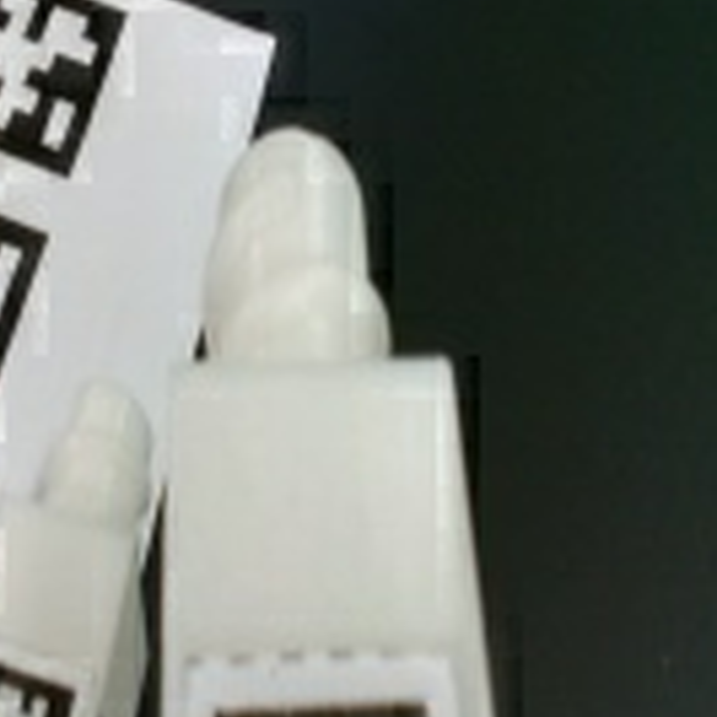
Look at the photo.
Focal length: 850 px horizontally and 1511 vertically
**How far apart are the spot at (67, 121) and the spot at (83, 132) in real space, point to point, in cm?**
0.6 cm

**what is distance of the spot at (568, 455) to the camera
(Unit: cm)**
22.9 cm

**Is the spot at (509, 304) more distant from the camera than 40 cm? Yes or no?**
No

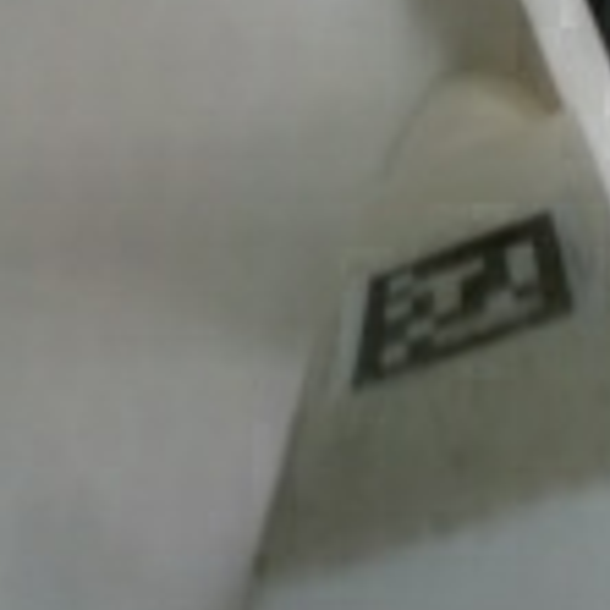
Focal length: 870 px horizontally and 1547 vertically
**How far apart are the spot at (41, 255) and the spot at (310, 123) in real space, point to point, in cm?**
4.9 cm

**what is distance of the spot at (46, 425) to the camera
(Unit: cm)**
16.1 cm

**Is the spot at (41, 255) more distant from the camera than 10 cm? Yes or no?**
Yes

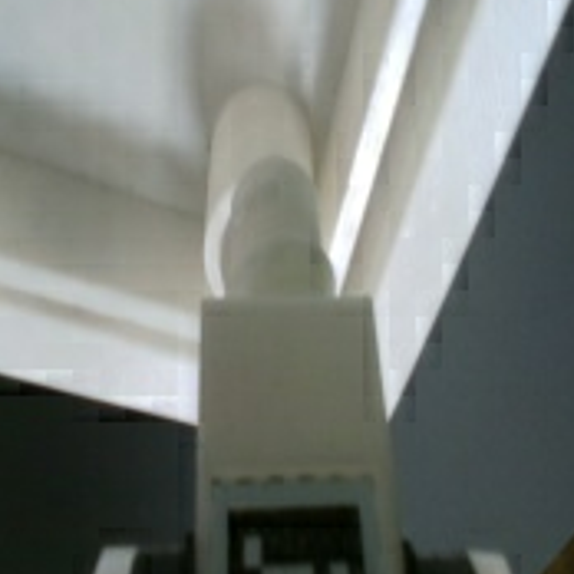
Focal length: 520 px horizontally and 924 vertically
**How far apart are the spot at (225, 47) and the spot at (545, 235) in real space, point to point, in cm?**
12.2 cm

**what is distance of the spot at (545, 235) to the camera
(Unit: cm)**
19.3 cm

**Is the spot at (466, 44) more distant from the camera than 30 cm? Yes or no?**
No

